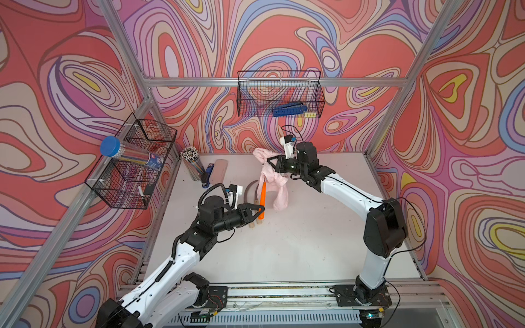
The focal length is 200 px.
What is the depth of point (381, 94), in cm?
98.5
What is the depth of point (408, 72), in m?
0.889
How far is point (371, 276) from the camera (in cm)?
61.2
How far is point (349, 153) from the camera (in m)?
1.257
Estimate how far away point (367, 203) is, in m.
0.516
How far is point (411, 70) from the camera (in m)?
0.875
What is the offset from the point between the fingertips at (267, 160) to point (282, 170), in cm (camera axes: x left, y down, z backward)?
-5.6, 4.2, 7.9
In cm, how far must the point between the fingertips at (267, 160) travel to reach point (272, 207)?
21.1
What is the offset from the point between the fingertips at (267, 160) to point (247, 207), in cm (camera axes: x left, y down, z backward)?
7.3, 16.5, 17.7
